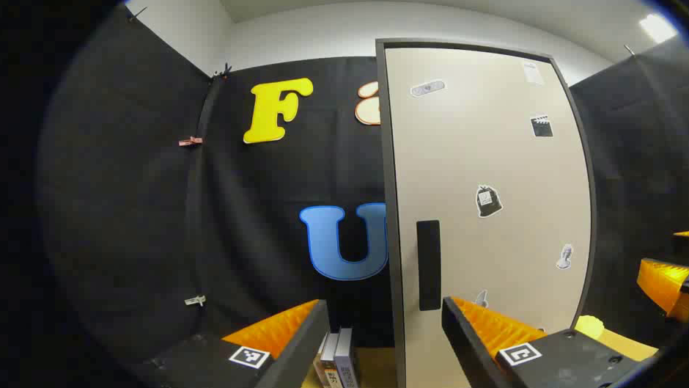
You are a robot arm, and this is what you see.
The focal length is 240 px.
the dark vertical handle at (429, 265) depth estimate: 30.5 cm.
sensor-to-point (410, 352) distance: 30.0 cm.
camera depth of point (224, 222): 83.5 cm.
